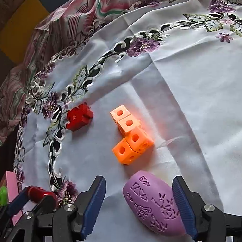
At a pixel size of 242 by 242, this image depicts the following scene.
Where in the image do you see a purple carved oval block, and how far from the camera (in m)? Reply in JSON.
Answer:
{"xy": [154, 208], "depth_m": 0.105}

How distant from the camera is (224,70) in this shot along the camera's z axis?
14.8 cm

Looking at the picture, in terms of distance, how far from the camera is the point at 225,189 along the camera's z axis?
9.9 cm

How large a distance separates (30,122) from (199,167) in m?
0.39

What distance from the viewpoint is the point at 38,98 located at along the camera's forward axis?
36.7cm

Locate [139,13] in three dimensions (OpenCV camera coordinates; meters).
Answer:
(0.033, -0.251, 0.272)

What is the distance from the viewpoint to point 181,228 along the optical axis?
88 mm

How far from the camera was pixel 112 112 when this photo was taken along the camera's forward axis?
18.0 centimetres

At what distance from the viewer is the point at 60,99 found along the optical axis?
303 mm

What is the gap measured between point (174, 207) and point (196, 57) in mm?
191

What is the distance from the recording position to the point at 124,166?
16.7cm

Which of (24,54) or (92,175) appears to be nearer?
(92,175)

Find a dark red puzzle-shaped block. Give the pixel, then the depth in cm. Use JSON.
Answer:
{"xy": [79, 117], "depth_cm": 22.1}

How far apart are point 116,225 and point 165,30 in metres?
0.32

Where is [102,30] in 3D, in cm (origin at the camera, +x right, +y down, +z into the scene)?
(-5.0, -21.7, 30.3)

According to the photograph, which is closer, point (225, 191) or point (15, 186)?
point (225, 191)

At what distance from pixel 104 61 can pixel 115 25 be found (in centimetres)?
11.5

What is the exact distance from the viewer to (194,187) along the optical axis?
11.6 cm

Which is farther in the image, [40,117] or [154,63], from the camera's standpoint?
[40,117]
